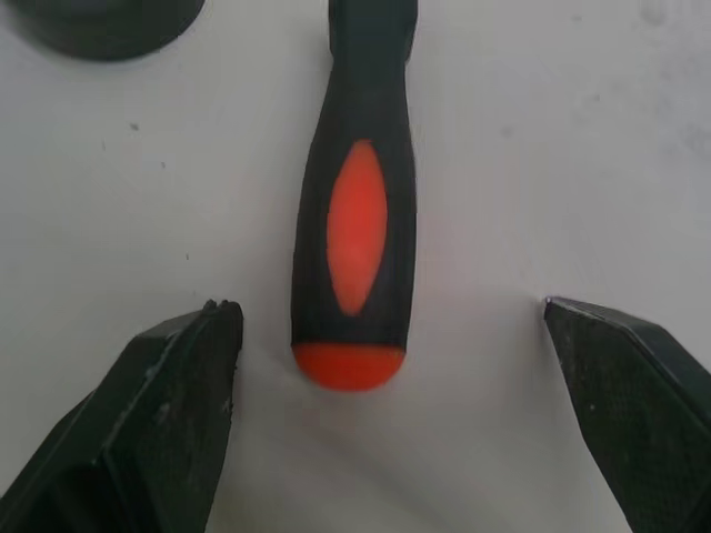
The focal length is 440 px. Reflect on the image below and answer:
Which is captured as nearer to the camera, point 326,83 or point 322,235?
point 322,235

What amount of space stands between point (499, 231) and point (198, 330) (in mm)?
74

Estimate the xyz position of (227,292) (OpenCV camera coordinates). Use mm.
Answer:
(-29, 6, 102)

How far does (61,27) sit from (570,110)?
134mm

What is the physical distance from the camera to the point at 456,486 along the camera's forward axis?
3.66 inches

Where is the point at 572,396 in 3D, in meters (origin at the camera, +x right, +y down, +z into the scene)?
(0.044, 0.026, 0.086)

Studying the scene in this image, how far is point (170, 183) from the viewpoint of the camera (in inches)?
4.26

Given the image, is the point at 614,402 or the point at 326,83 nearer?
the point at 614,402

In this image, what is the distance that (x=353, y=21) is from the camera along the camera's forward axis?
0.313ft

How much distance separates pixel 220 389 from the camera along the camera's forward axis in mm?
83

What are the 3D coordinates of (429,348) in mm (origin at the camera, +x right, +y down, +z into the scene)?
(17, 19, 100)

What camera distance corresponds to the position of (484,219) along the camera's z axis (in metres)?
0.109

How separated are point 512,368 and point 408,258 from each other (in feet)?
0.126

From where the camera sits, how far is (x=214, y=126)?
0.369ft

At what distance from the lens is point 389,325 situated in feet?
0.269

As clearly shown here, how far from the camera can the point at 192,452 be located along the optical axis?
0.224 ft

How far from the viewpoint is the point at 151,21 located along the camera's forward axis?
10.8cm

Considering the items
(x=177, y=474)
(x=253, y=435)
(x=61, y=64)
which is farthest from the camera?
(x=61, y=64)

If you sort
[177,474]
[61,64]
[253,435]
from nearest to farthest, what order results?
1. [177,474]
2. [253,435]
3. [61,64]

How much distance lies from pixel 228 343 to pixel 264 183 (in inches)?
1.62

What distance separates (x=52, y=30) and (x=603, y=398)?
0.148m

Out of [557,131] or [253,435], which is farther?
[557,131]
